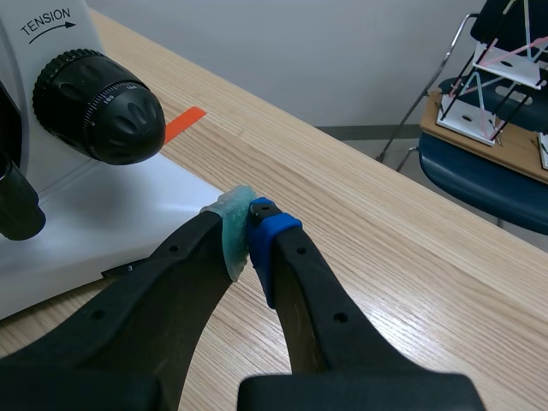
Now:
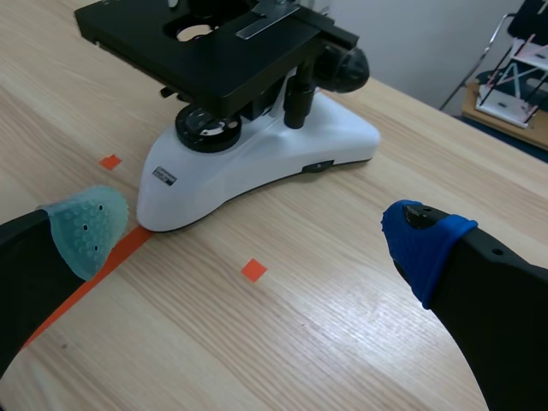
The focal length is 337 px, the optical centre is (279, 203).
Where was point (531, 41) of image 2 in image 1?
[495, 46]
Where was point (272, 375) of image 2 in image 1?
out of view
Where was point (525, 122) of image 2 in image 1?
[492, 138]
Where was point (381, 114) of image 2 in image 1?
[271, 161]
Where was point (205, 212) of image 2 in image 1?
out of view
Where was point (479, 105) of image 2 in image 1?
[440, 120]
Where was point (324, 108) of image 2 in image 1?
[139, 173]
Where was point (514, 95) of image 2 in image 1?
[479, 107]
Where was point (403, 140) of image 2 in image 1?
[297, 203]
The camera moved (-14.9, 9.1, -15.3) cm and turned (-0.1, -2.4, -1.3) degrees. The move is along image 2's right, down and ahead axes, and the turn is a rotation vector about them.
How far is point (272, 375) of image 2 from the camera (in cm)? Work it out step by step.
Match in image 1: out of view, so can't triangulate
Depth by eye ≈ 28.7 cm
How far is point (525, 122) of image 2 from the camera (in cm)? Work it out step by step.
Match in image 1: (492, 138)
Lens distortion: small
With the camera's turn undone = (492, 138) rotated by (0.1, 2.4, 1.3) degrees = (514, 141)
Parallax in y = 141 - 122 = 19 px
Pixels from centre = 141 - 203 = -62 px
Depth = (focal length * move down - pixels from centre * move ahead) / parallax = (337 * 9.1 - (-62) * (-15.3)) / 19 = (3066.7 - 948.6) / 19 = 2118.1 / 19 = 111.5 cm
